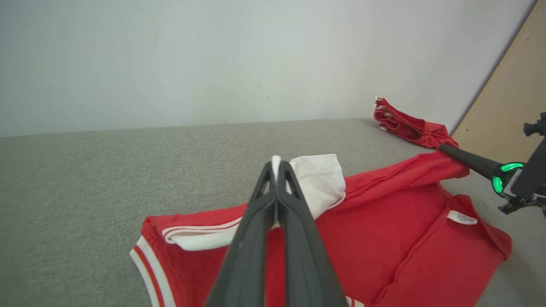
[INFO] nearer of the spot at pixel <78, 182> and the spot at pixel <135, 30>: the spot at pixel <78, 182>
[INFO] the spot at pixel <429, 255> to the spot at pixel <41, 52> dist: 63.7 centimeters
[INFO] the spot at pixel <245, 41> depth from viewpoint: 47.7 centimeters
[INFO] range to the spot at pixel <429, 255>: 21.3 centimeters
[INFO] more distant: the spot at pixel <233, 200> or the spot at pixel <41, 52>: the spot at pixel <41, 52>
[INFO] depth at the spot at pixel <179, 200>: 21.5 centimeters
